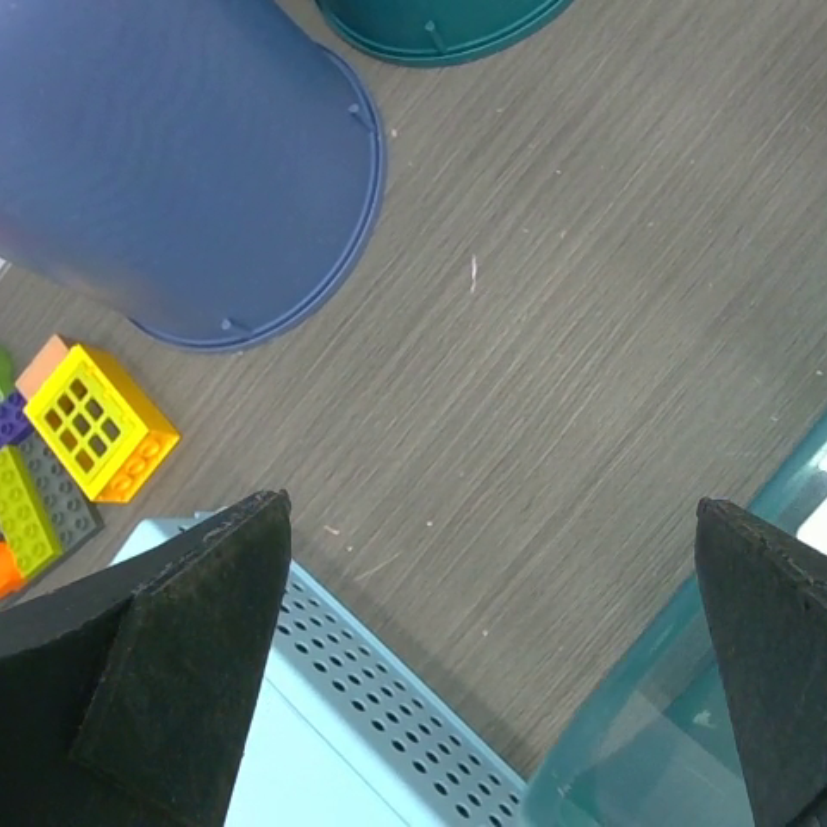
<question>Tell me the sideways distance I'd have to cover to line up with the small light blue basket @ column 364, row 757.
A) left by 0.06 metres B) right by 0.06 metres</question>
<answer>A</answer>
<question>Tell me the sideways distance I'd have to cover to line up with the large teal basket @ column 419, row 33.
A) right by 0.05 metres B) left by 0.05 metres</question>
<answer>B</answer>
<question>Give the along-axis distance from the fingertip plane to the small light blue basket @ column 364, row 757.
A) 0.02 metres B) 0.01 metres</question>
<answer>A</answer>
